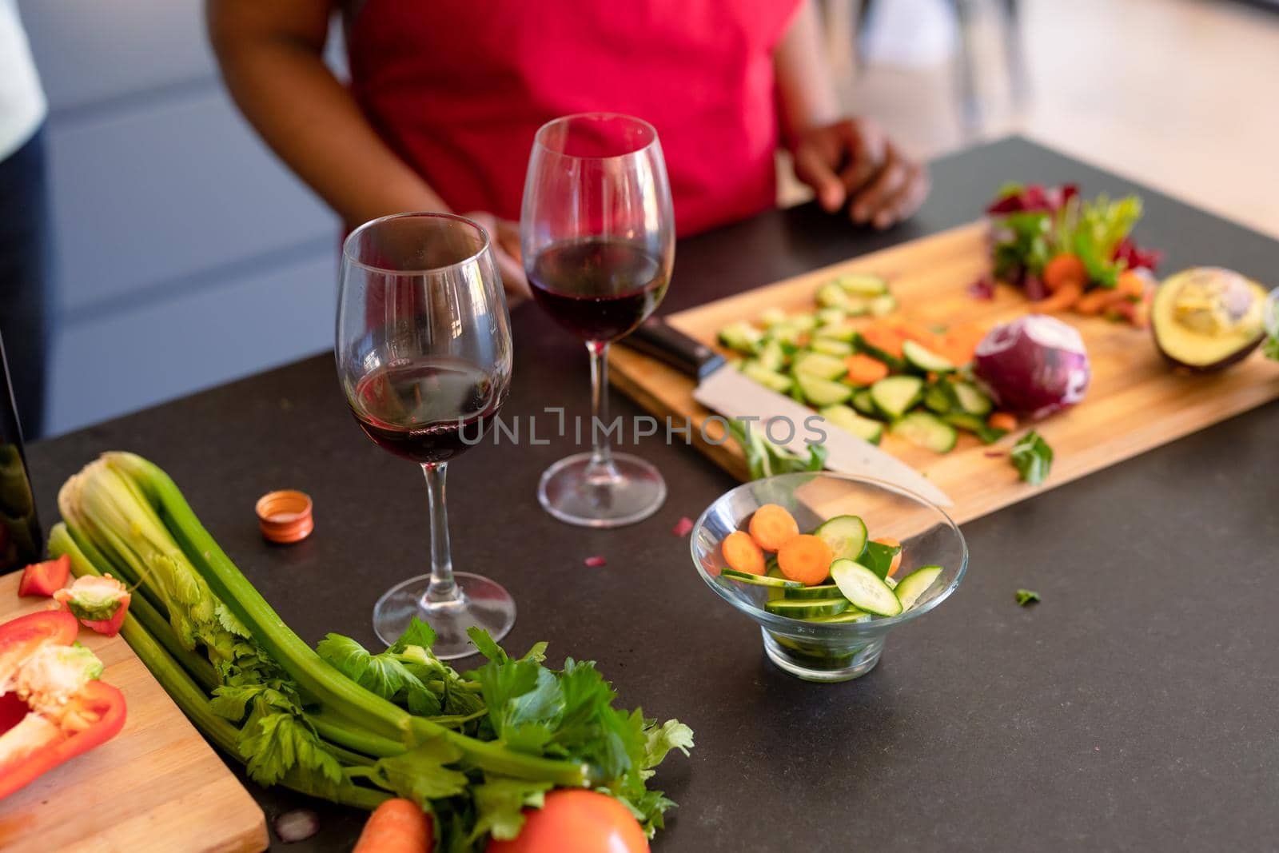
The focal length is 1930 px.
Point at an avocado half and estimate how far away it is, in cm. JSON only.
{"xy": [1208, 317], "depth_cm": 114.6}
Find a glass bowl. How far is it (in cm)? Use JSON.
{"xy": [809, 512], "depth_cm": 97.4}
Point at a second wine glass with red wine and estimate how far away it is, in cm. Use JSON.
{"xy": [428, 390], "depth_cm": 88.2}
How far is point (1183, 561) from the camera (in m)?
1.008
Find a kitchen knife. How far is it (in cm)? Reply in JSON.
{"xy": [771, 407], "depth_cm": 111.8}
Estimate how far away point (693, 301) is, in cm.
126.7
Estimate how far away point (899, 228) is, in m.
1.364
